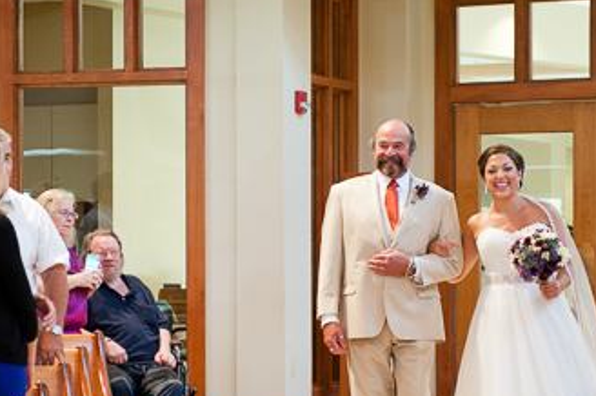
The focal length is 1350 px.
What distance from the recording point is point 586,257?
9684 mm

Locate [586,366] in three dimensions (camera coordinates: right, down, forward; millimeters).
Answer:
(1379, 807, 6493)

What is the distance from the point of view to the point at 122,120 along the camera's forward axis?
9.25m

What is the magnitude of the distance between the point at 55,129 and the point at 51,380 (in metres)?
3.85

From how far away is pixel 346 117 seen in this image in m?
9.78

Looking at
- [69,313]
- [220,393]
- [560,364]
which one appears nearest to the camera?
[560,364]

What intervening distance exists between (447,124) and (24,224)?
4652 mm

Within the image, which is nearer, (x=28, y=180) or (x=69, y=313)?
(x=69, y=313)

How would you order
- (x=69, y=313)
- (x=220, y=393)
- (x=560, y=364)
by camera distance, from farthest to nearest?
(x=220, y=393) > (x=69, y=313) > (x=560, y=364)

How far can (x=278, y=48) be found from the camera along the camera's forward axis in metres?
8.99

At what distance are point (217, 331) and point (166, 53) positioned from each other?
1929 millimetres

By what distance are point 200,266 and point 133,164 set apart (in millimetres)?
864

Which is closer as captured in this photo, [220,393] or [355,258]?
[355,258]

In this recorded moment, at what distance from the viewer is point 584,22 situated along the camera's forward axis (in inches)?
385

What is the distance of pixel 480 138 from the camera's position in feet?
32.5

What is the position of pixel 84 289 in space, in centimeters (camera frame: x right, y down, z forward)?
(-119, 51, 748)

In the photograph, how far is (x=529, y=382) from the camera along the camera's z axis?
20.7 ft

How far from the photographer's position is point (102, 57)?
9.28 m

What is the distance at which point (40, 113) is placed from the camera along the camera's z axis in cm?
934

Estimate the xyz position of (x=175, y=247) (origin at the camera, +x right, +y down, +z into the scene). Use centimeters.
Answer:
(-84, 34, 924)

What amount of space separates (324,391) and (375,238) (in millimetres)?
3096

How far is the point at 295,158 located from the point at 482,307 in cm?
276

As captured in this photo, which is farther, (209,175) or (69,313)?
(209,175)
